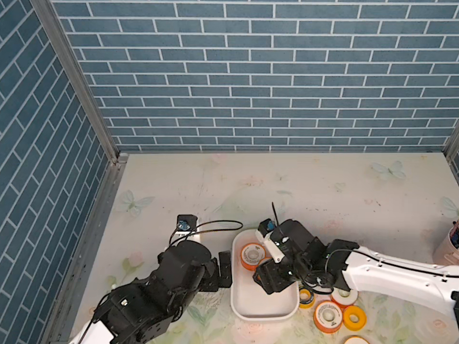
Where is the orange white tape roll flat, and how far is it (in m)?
(328, 315), 0.871 m
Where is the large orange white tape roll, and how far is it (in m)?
(342, 297), 0.889 m
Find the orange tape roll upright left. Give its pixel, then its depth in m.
(250, 261), 0.941 m
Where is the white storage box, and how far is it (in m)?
(250, 301), 0.898 m
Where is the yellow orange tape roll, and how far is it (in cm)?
(355, 319), 87.1 cm
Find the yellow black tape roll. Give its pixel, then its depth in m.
(307, 298), 0.902 m
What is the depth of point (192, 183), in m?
1.148
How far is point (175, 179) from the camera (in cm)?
115.5
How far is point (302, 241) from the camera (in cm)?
65.6
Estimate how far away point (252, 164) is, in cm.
121.4
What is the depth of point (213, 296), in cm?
90.8
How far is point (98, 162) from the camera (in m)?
1.201
